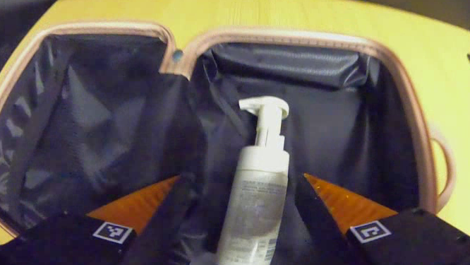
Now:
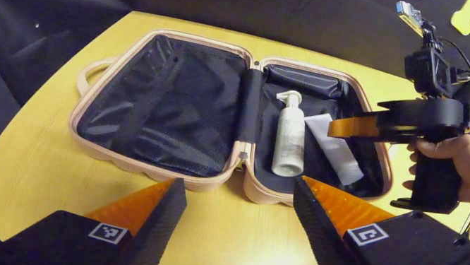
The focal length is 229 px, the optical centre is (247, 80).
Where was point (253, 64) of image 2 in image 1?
[176, 57]
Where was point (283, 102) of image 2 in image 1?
[253, 118]
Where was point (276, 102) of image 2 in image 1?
[241, 116]
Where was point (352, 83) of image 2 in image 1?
[384, 57]
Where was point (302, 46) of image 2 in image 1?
out of view
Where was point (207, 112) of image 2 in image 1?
[102, 172]
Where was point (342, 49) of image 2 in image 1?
out of view
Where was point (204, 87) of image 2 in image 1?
[97, 121]
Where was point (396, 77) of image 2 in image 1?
[438, 25]
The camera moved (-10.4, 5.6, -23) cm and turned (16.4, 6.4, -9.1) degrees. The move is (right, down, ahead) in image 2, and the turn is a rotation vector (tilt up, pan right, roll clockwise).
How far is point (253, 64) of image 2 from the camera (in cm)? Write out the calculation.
In image 1: (176, 57)
Lens distortion: small
With the camera's turn undone = (176, 57) rotated by (-16.4, -6.4, 9.1) degrees = (146, 110)
Parallax in x = 146 - 253 = -107 px
Pixels from centre = 146 - 247 = -101 px
Depth = (focal length * move right - pixels from centre * move ahead) / parallax = (229 * (-10.4) - (-101) * (-23)) / (-107) = (-2381.6 - 2323) / (-107) = -4704.6 / (-107) = 44.0 cm
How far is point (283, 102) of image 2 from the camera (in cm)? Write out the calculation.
In image 1: (253, 118)
Lens distortion: too large to triangulate
Depth ~ 44.6 cm
